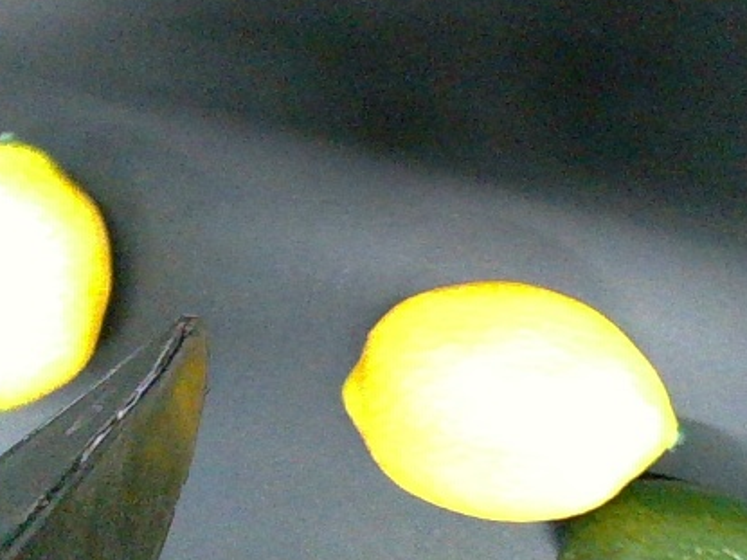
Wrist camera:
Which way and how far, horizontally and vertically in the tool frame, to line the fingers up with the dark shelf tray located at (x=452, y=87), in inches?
0.1 inches to the left and 1.0 inches down
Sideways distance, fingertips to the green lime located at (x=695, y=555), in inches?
2.5 inches to the right
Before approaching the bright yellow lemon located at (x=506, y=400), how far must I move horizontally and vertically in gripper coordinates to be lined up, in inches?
0.4 inches to the right and 2.9 inches down
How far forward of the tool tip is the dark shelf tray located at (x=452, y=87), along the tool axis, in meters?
0.155 meters
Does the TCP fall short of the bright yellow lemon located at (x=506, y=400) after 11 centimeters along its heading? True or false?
false
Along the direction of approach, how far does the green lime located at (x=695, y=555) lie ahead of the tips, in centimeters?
4.0 centimeters
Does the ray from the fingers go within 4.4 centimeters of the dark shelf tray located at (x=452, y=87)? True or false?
true
